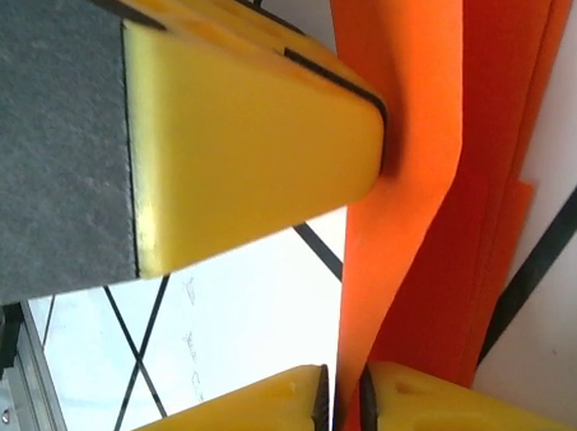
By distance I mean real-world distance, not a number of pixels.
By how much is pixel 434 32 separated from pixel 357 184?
2.7 cm

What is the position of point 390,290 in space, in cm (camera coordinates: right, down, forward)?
(1.7, 1.3, 8.4)

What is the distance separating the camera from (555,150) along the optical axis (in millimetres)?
74

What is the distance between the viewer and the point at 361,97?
0.087m

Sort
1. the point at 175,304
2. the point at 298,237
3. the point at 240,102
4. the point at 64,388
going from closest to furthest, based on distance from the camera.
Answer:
the point at 240,102 → the point at 298,237 → the point at 175,304 → the point at 64,388

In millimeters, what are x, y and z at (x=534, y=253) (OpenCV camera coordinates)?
(40, 6, 78)

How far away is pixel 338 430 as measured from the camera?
88 millimetres

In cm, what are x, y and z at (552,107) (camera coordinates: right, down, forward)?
(4.1, -1.7, 7.5)

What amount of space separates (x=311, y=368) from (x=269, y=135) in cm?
4.1

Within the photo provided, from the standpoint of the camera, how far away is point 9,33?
0.068m

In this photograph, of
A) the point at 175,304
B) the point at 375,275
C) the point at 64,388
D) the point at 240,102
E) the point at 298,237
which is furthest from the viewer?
the point at 64,388

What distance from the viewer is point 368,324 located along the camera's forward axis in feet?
0.284

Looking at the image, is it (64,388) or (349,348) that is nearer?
(349,348)

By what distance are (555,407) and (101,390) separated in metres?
0.209

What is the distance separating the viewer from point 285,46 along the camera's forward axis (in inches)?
3.56

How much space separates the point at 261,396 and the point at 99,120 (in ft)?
0.151

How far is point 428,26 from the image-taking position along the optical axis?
76 mm

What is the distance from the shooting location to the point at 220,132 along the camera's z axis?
0.068 metres

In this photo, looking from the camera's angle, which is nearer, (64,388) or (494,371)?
(494,371)

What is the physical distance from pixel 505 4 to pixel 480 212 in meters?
0.033

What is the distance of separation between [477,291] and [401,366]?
1.8 cm

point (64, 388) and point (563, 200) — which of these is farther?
point (64, 388)

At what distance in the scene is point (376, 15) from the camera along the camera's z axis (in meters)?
0.092
